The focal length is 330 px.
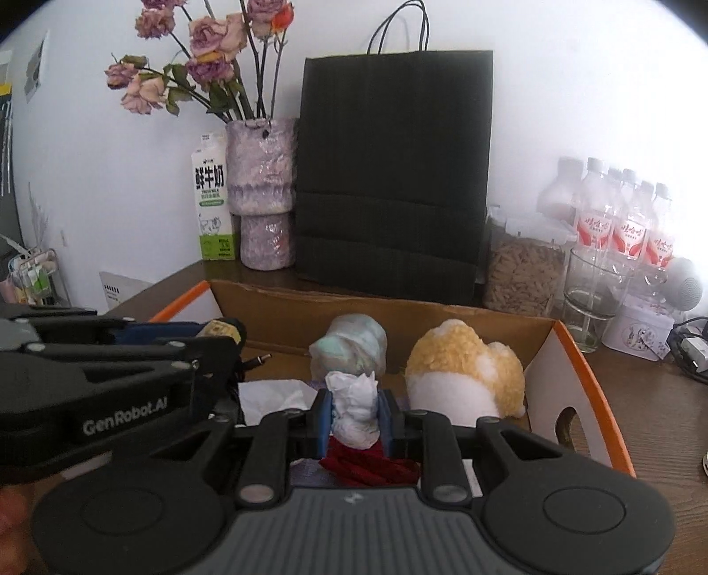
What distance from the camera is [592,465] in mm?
54

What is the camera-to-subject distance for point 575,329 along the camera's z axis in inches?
13.26

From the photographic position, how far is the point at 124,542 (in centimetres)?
3.4

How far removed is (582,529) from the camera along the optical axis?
0.124 feet

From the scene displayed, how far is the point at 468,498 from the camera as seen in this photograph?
0.175 ft

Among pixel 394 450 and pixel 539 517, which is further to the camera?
pixel 394 450

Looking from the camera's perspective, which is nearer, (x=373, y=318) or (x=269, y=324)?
(x=373, y=318)

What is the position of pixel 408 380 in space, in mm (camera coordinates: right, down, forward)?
(35, 41, 217)

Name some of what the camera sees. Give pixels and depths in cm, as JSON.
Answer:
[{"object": "plush toy", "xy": [465, 376], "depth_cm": 18.8}, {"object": "crumpled tissue", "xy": [355, 409], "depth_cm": 13.8}]

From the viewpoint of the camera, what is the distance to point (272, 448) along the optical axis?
73mm

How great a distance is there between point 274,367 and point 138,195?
76.8 cm

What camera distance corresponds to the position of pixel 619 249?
337 millimetres

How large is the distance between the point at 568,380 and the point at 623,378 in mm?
170

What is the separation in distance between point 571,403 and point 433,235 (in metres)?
0.260

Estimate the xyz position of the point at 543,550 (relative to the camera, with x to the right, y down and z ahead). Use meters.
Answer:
(0.030, 0.037, 0.036)

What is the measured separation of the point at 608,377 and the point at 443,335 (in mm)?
241

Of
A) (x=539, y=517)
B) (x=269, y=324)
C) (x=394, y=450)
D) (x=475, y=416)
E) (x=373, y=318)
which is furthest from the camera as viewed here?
(x=269, y=324)

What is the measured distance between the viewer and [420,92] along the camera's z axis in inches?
12.34
